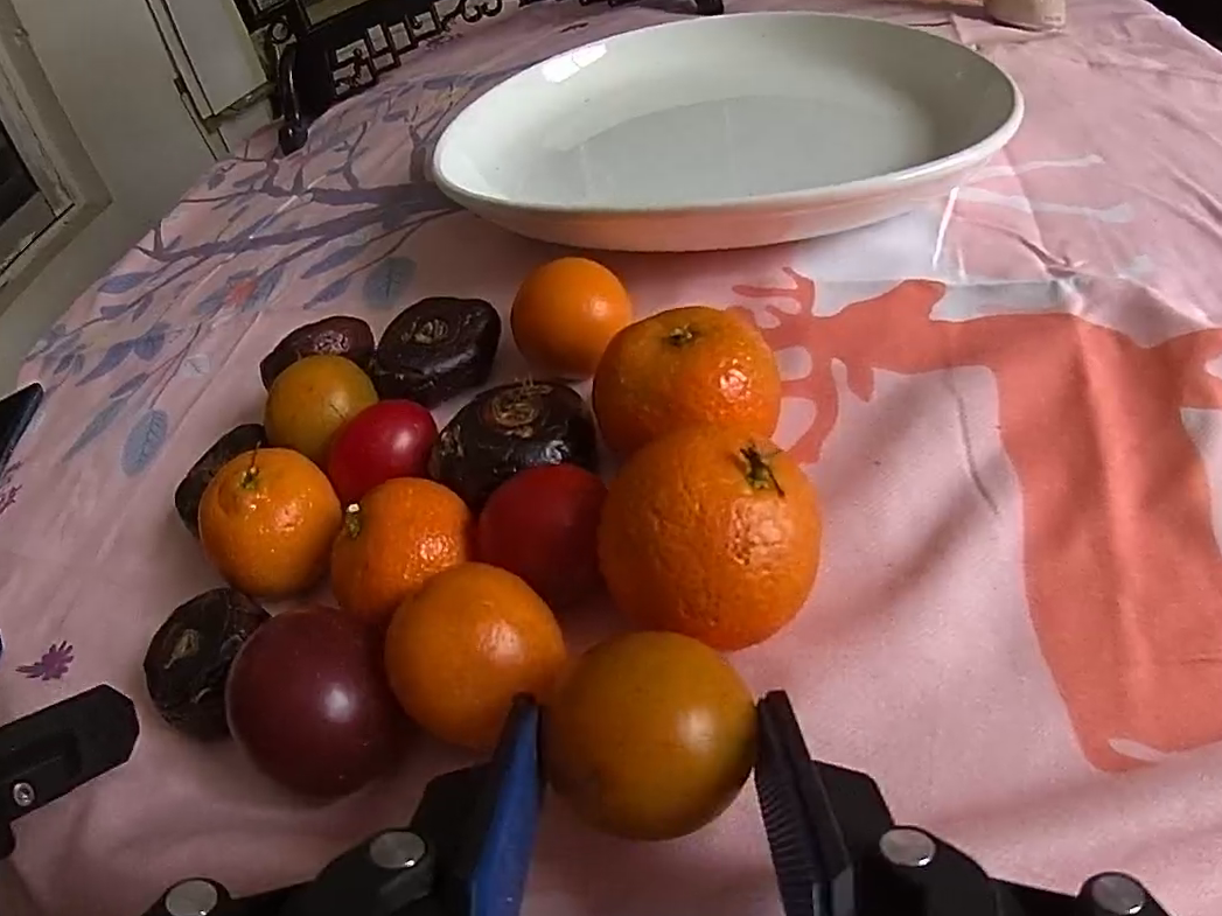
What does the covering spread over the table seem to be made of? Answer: It looks like a thin printed fabric.
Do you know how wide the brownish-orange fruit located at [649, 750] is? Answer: 33 millimetres
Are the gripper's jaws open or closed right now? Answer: They're partly open, with a round brownish-orange fruit between them.
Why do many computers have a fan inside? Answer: The fan moves air over hot parts such as the processor to keep them from overheating.
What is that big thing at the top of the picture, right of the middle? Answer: It's a white, shallow oval dish with nothing in it.
